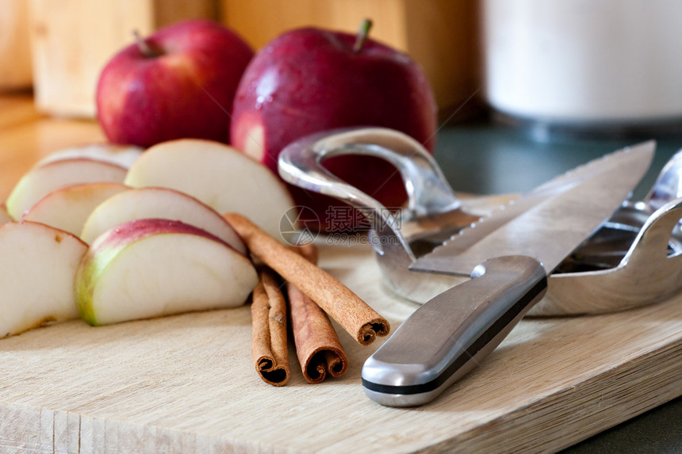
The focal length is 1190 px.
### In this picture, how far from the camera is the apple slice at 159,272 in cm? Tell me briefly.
43.4 cm, roughly.

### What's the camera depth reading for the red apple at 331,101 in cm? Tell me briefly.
Roughly 54.1 cm from the viewpoint.

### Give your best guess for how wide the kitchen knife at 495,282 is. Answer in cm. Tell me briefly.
roughly 3.3 cm

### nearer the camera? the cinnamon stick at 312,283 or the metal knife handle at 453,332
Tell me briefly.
The metal knife handle, it seems.

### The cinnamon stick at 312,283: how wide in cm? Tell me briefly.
Something like 1.1 cm.

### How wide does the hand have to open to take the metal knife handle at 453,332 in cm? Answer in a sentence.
I'd estimate 2.3 cm.

